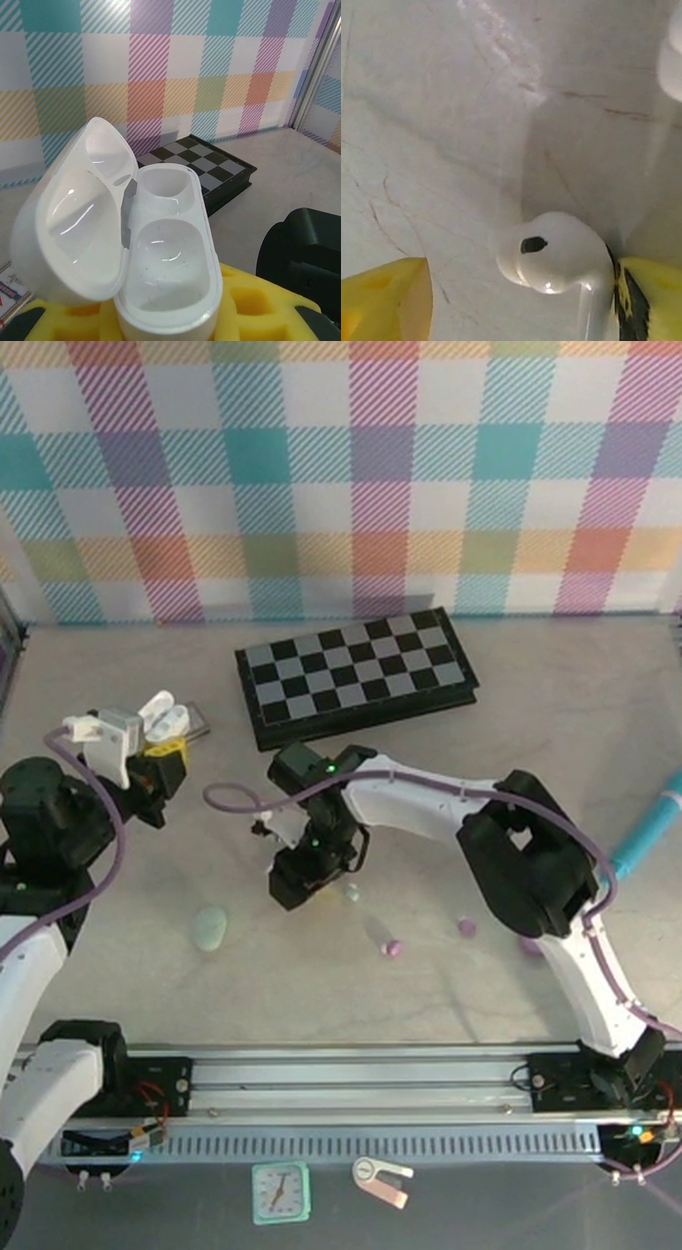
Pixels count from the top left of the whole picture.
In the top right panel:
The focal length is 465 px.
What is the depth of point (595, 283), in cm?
9.0
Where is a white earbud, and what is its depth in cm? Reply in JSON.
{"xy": [556, 262], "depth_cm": 8.5}
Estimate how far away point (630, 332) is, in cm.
8.1
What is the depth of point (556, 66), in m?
0.09
